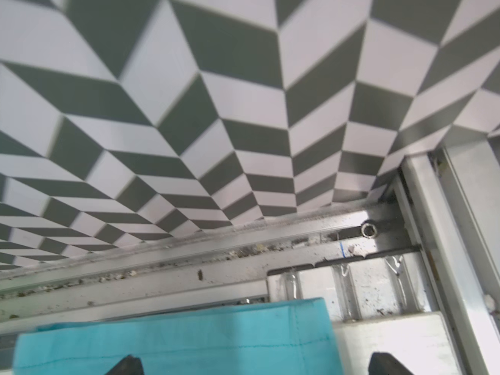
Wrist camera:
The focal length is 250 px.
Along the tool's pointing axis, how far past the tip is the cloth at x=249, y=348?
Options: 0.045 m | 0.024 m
0.024 m

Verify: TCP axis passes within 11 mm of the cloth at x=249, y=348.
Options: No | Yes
No

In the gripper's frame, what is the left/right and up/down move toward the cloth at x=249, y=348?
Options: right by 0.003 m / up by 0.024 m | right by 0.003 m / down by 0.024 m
right by 0.003 m / down by 0.024 m

